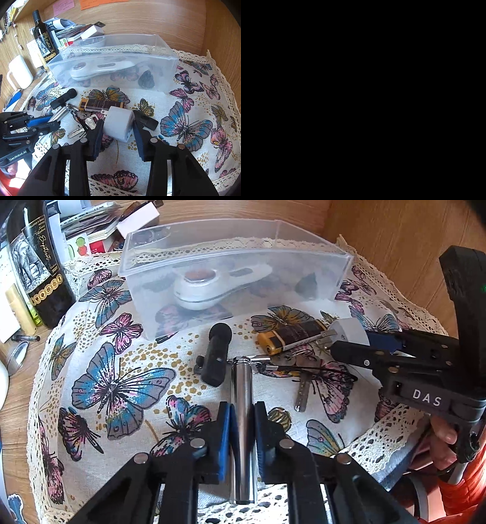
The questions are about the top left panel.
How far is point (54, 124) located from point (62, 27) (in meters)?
0.358

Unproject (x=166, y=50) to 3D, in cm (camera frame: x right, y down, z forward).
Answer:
(8.5, -8.8, 14.4)

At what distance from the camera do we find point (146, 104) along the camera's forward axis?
155 millimetres

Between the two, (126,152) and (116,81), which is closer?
(126,152)

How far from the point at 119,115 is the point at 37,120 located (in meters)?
0.142

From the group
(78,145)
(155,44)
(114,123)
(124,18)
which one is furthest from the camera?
(124,18)

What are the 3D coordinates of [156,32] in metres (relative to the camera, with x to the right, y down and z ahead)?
(0.140, -0.256, 0.287)

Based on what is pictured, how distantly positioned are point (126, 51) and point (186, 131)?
0.930 ft

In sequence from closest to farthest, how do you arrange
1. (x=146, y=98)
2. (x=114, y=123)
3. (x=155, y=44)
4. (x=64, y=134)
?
(x=114, y=123) < (x=64, y=134) < (x=146, y=98) < (x=155, y=44)

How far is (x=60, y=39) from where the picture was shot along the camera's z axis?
26.5 centimetres

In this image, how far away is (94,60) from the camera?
137 millimetres

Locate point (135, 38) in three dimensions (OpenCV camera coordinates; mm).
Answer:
(44, -177, 240)

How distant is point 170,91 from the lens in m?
0.167

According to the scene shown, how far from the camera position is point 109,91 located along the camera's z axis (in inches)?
7.09

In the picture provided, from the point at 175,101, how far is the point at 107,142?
0.440ft

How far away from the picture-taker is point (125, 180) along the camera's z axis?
0.269 feet

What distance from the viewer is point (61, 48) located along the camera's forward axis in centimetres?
28.9

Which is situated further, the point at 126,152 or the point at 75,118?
the point at 75,118

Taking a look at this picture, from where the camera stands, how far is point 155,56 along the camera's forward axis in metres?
0.118

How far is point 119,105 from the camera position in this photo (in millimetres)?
146

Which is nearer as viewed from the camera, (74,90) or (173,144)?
(173,144)

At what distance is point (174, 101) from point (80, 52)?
1.121 feet

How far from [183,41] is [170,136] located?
0.372 meters
